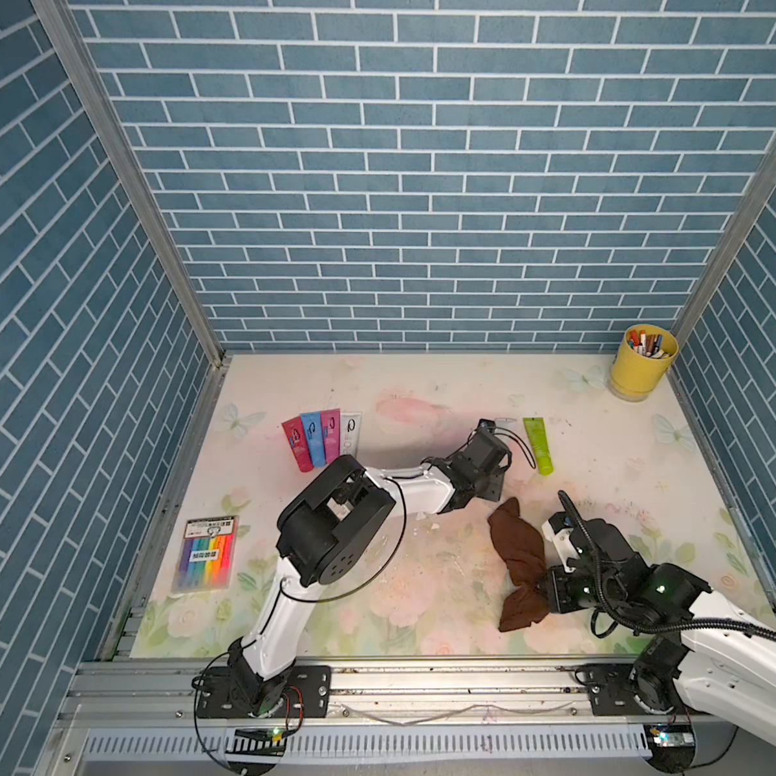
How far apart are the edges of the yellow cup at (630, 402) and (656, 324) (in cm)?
18.6
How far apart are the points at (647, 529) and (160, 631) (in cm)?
90.9
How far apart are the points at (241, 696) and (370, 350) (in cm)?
80.8
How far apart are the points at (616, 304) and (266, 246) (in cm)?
82.9
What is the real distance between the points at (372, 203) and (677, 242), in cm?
65.9
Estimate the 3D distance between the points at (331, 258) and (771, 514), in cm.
103.2
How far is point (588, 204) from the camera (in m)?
0.96
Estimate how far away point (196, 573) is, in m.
0.86
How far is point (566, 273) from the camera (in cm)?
108.6
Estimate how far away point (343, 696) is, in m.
0.76
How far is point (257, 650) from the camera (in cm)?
62.4
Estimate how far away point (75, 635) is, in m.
0.77
